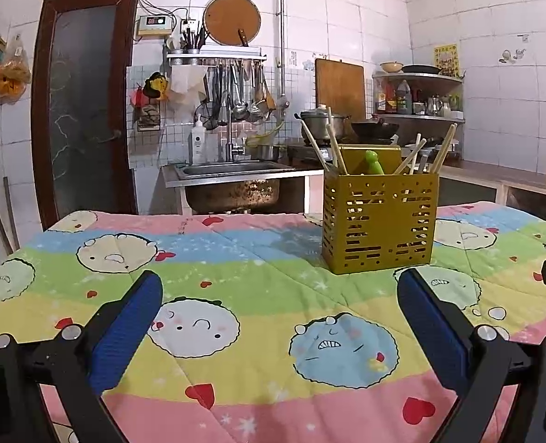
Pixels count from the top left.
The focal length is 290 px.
farther from lens, the surface at column 100, row 66 or the surface at column 329, row 391	The surface at column 100, row 66.
d_depth(the surface at column 408, row 62, the surface at column 167, row 193)	0.47 metres.
3D dist the surface at column 408, row 62 to the surface at column 213, row 136	1.89 metres.
the surface at column 213, row 136 distance from lens	1.61 metres.
the surface at column 186, row 151 distance to camera	1.60 metres.
the surface at column 381, row 172 depth from viewpoint	0.39 metres.
